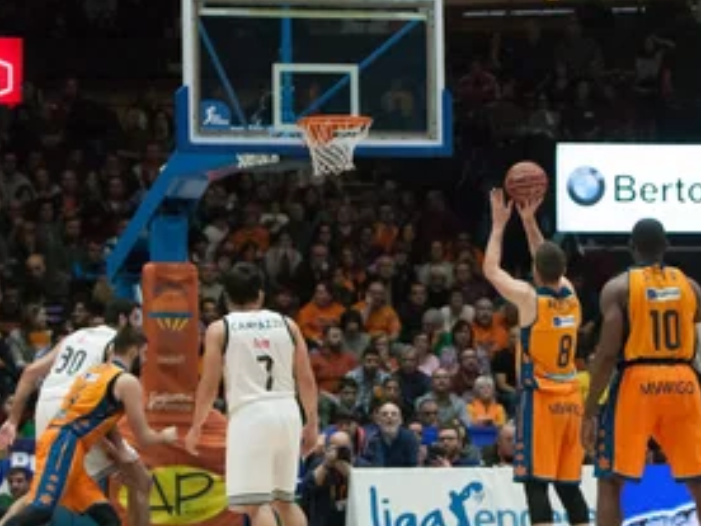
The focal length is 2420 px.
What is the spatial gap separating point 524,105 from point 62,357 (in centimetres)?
1826

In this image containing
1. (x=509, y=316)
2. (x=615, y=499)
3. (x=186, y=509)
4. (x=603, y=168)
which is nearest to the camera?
(x=615, y=499)

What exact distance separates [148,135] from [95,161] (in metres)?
1.29

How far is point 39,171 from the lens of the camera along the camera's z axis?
28.3 metres

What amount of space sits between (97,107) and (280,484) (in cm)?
1794

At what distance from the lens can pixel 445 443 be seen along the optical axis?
805 inches

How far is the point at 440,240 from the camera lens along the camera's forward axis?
2998 centimetres

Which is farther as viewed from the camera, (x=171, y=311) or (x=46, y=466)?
(x=171, y=311)

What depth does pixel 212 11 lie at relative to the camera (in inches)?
762

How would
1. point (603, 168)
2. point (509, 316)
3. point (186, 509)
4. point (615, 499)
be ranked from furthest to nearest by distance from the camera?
1. point (603, 168)
2. point (509, 316)
3. point (186, 509)
4. point (615, 499)

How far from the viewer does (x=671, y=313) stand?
13.1m

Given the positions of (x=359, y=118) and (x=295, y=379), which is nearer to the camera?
(x=295, y=379)

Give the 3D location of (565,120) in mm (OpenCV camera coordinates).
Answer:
(2977, -1974, 33459)

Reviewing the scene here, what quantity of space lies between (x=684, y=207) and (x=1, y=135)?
31.3 feet

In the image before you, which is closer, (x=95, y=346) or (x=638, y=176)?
(x=95, y=346)

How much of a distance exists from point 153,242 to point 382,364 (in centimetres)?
387

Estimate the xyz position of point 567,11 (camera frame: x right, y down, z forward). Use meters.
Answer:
(3.26, -3.77, 36.18)

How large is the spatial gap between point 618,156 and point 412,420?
11.7 metres

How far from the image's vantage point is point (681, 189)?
33.1 meters

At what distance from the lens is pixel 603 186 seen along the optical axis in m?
33.0

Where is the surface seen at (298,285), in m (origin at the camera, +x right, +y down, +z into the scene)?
(-0.58, 0.26, 26.99)

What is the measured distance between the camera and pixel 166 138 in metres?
31.1

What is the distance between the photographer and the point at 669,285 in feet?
42.8
